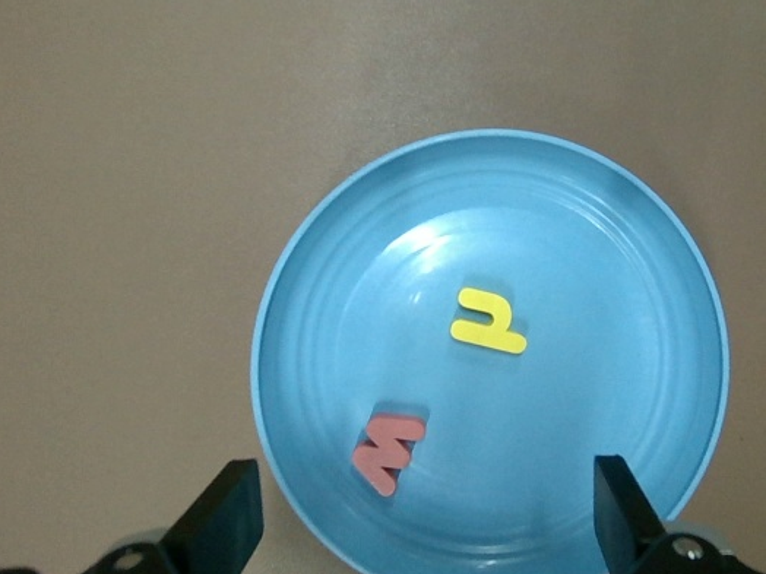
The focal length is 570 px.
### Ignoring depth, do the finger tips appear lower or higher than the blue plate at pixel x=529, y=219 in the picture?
lower

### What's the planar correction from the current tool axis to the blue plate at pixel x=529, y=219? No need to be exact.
4cm to the right; 7cm up

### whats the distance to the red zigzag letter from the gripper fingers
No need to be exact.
9cm

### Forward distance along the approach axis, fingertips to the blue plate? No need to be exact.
9cm

